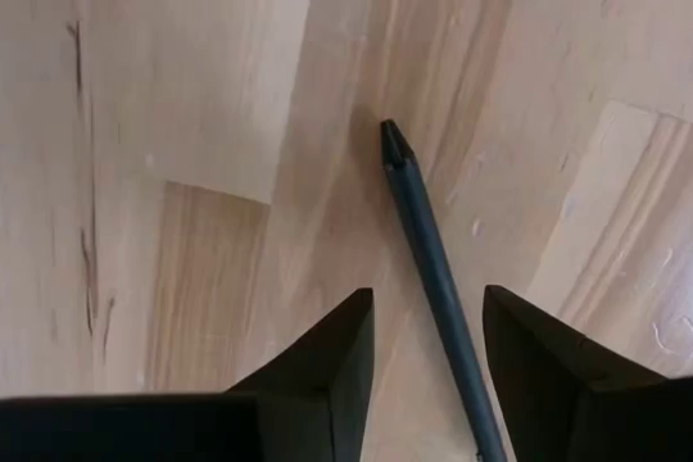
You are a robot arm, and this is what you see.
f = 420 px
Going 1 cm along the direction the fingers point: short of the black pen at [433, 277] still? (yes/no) Yes
